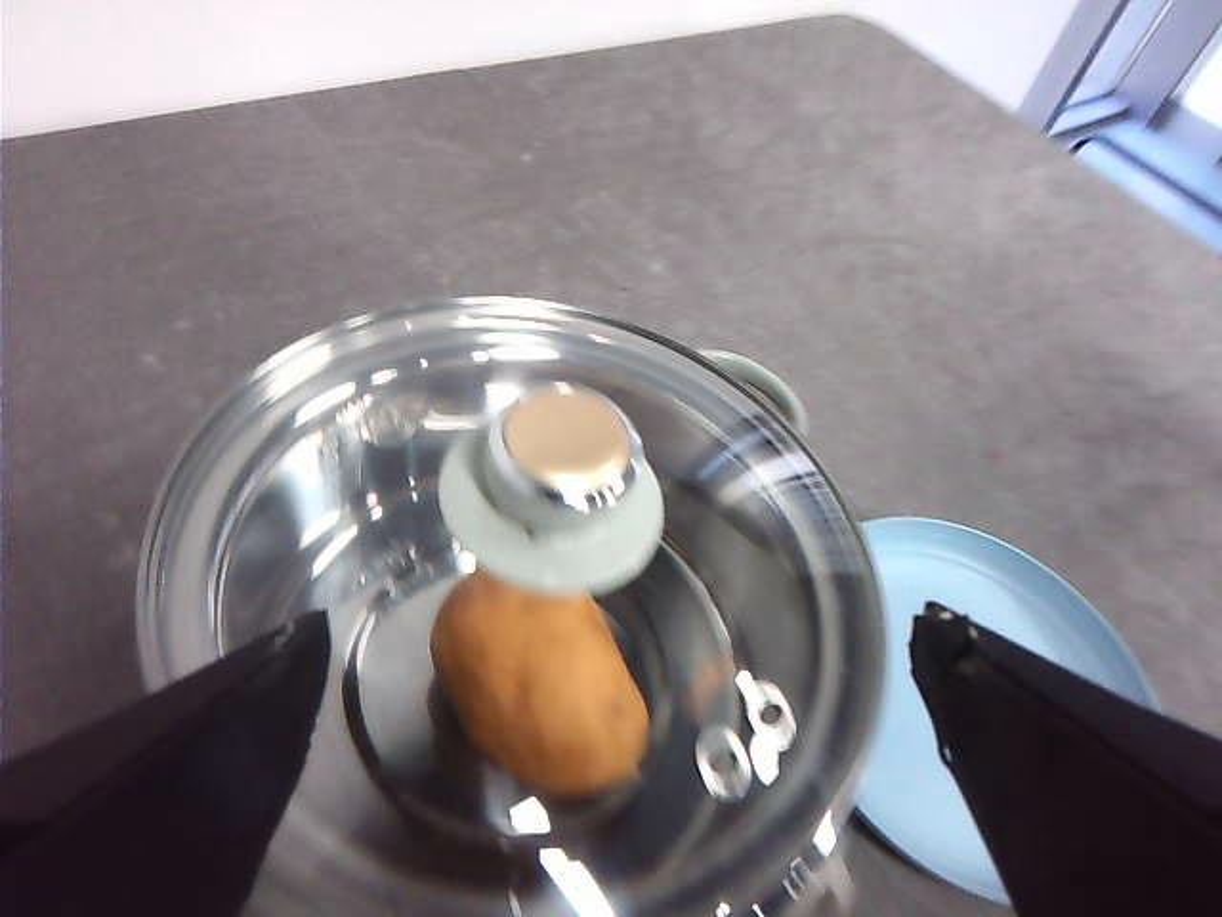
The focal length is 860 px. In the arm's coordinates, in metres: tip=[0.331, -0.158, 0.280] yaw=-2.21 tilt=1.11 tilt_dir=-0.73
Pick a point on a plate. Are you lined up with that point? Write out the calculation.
Plate: pixel (951, 564)
Where the gripper would land if lowered straight down: below the picture
Offset right in the picture ≈ 0.239 m
Offset up in the picture ≈ 0.227 m
Picture right, in the arm's axes = (cos(yaw), sin(yaw)) = (cos(-2.21), sin(-2.21)) = (-0.597, -0.803)
Picture up, in the arm's axes = (-sin(yaw), cos(yaw)) = (0.803, -0.597)
Move = offset right × picture right + offset up × picture up = 0.239 × (-0.597, -0.803) + 0.227 × (0.803, -0.597) = (0.040, -0.327) m
New position = tip + move = (0.331, -0.158) + (0.040, -0.327) = (0.371, -0.485) m
Distance to move = √(0.040² + (-0.327)²) = 0.329 m
Lined up (within 0.02 m)? 0.329 ≥ 0.02, so no
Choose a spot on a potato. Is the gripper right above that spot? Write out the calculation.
Potato: pixel (537, 679)
Where the gripper would land if lowered straight down: below the picture
Offset right in the picture ≈ -0.002 m
Offset up in the picture ≈ 0.081 m
Picture right, in the arm's axes = (cos(yaw), sin(yaw)) = (cos(-2.21), sin(-2.21)) = (-0.597, -0.803)
Picture up, in the arm's axes = (-sin(yaw), cos(yaw)) = (0.803, -0.597)
Move = offset right × picture right + offset up × picture up = -0.002 × (-0.597, -0.803) + 0.081 × (0.803, -0.597) = (0.066, -0.047) m
New position = tip + move = (0.331, -0.158) + (0.066, -0.047) = (0.397, -0.205) m
Distance to move = √(0.066² + (-0.047)²) = 0.081 m
Lined up (within 0.02 m)? 0.081 ≥ 0.02, so no
